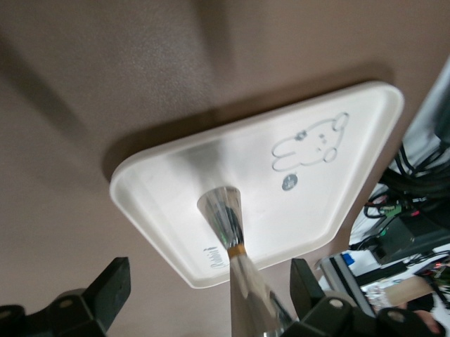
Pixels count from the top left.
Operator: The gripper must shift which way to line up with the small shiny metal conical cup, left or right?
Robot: right
